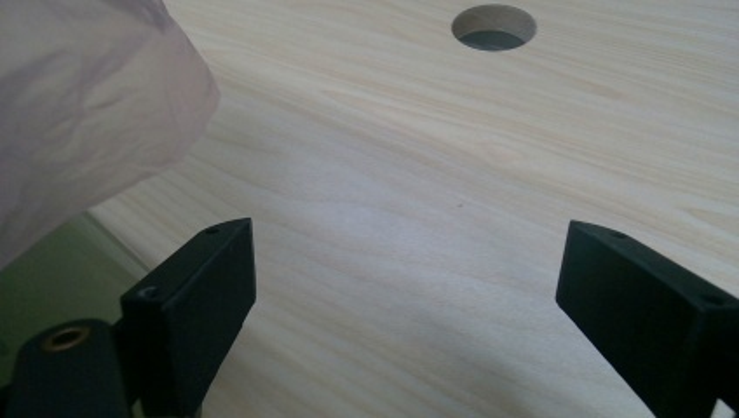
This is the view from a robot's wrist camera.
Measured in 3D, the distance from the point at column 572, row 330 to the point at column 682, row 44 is 18.2cm.
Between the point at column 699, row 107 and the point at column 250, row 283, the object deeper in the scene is the point at column 699, row 107.
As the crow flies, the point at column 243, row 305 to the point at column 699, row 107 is 22.2cm.
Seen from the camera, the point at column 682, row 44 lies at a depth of 20.6cm.
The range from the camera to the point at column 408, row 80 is 21.4cm.
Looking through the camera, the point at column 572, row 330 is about 13.2cm away.
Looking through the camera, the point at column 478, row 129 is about 18.9cm away.
